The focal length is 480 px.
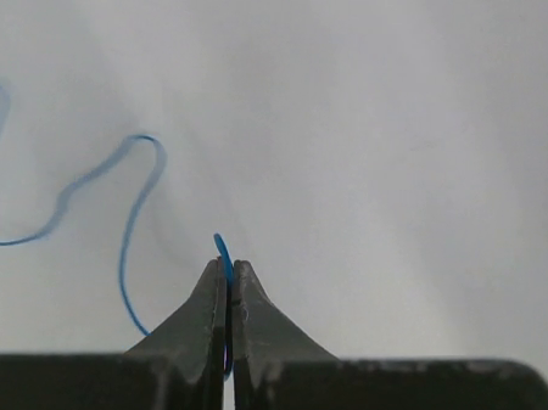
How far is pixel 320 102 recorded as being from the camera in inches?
10.16

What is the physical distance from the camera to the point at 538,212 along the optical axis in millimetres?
258

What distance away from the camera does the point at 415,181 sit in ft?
0.848

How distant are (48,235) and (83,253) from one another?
0.024 meters

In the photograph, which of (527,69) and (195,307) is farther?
(527,69)

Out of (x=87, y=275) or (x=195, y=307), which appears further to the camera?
(x=87, y=275)

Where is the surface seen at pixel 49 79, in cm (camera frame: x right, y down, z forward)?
(-12.8, -7.2, 26.1)

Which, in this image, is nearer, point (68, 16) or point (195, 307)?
point (195, 307)

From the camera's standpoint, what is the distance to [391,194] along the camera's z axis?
0.259m

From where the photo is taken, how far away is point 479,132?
257 mm

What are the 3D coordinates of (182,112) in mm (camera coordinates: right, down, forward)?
(-51, -51, 260)

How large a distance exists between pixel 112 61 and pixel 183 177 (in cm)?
7.6

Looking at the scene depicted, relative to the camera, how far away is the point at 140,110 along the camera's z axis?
26.1 cm

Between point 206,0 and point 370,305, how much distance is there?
18.8 centimetres

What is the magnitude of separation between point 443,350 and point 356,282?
0.195ft

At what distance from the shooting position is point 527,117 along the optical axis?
256 mm

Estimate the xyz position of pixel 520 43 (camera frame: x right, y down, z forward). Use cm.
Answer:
(12.6, -8.3, 25.5)

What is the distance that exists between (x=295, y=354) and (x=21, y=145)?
244mm

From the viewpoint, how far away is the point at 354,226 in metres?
0.260

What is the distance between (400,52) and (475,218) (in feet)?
0.314

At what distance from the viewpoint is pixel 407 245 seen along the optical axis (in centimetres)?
26.0
